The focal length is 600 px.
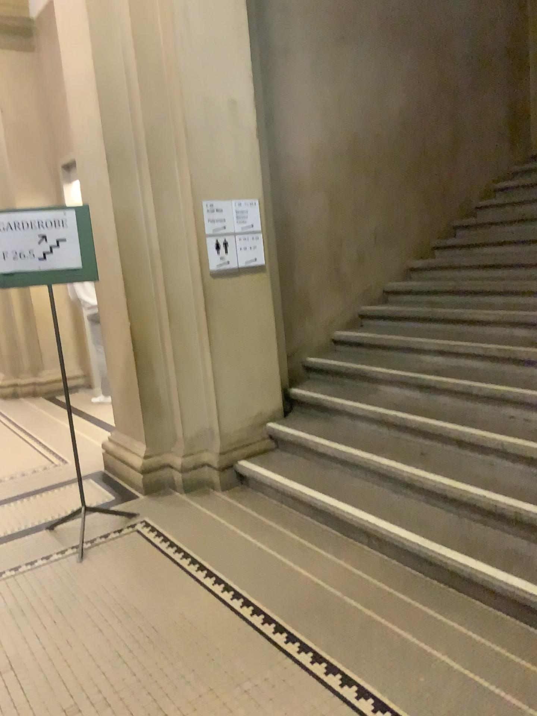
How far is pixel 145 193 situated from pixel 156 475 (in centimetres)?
180

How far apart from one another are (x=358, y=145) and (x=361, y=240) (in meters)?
0.76

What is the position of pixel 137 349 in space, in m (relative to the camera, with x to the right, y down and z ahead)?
(-0.87, -0.04, 3.91)

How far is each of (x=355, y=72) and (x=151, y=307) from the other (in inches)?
102

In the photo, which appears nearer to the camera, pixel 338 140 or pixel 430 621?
pixel 430 621

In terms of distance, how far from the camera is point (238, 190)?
150 inches

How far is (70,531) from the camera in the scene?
3.41m

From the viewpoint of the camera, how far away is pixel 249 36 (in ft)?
13.0

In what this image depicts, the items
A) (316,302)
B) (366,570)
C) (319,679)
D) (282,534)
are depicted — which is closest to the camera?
(319,679)

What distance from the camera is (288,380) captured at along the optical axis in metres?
4.48

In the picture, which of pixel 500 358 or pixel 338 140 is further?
pixel 338 140

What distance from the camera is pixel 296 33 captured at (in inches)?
172

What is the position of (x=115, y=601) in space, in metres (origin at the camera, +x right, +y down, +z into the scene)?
(-0.69, 1.10, 2.68)

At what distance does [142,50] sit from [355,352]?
2.46 metres

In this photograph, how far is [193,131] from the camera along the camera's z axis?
3.59 metres

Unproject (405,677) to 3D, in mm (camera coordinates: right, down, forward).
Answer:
(469, 1108, 2064)

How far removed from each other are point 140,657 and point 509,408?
2.16 metres

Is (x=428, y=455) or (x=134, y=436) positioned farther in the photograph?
(x=134, y=436)

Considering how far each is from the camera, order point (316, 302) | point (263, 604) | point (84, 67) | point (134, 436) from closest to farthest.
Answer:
point (263, 604) → point (84, 67) → point (134, 436) → point (316, 302)

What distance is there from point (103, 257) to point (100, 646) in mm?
2333

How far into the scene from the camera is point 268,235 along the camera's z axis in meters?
4.23

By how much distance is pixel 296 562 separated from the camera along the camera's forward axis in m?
2.88

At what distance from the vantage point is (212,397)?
391cm
